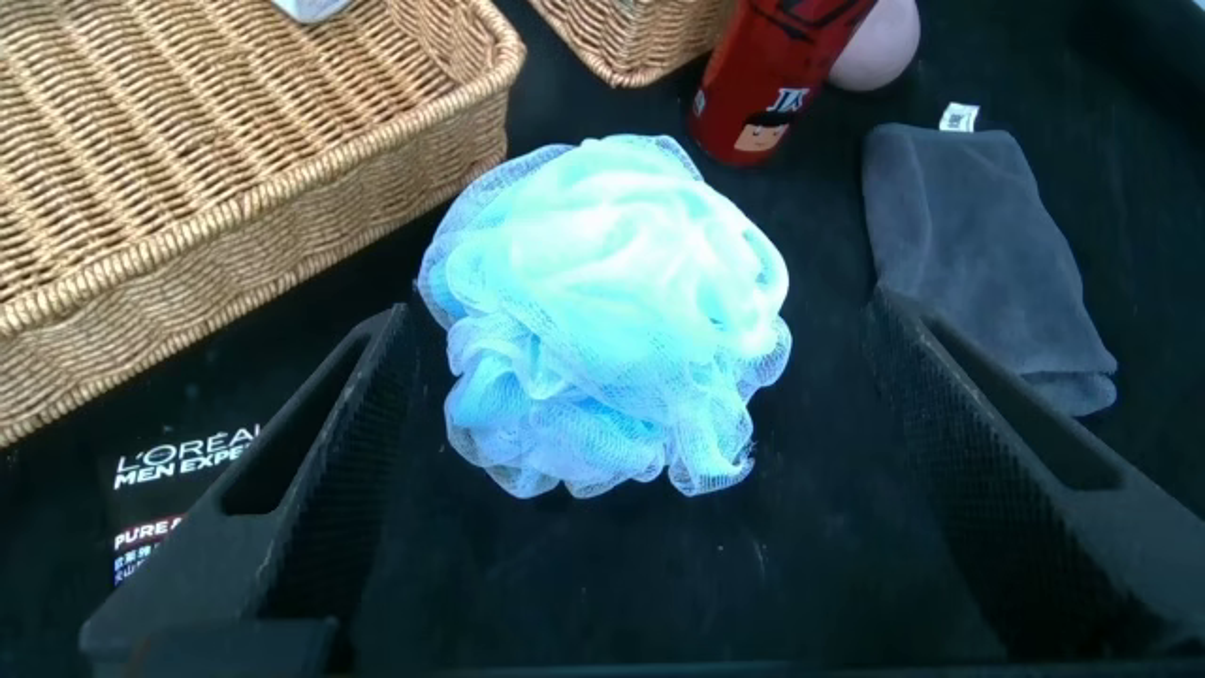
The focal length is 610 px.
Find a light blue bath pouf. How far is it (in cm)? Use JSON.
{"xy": [603, 311], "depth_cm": 19.2}
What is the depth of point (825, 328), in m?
0.319
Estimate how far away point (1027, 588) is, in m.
0.078
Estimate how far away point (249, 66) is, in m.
0.305
